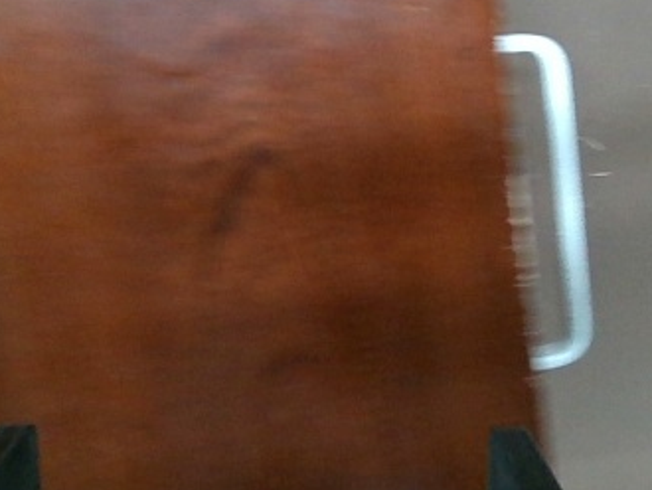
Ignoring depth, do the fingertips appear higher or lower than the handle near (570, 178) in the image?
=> Lower
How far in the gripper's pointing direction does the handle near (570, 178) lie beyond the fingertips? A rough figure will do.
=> About 35 centimetres
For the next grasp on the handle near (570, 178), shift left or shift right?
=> Right
